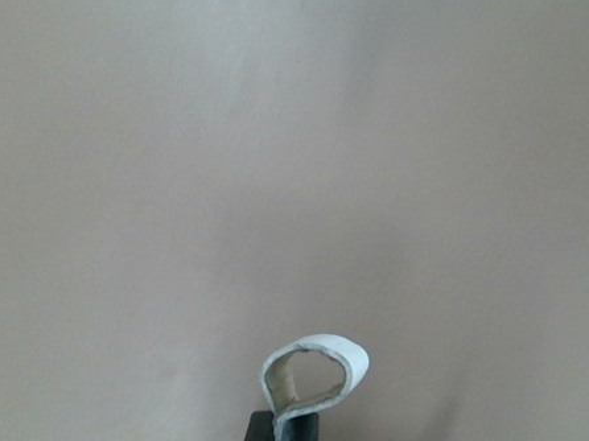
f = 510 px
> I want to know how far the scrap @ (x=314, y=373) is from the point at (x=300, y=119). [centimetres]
17.5 cm
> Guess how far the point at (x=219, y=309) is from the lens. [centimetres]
38.2 cm
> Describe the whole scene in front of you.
A plain, greyish surface with soft shadows fills most of the view. Near the bottom, dark gripper tips are at a thin white strip curled into a loop, which looks like paper or card.
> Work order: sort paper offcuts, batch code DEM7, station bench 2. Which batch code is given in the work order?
Batch code DEM7
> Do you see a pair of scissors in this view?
No, there are no scissors in view.
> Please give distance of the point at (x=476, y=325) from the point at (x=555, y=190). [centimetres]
11.7 cm
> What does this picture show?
It shows a small white loop of thin, paper-like material at the tips of a dark gripper, against a plain grey surface.
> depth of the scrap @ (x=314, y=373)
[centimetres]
33.8 cm
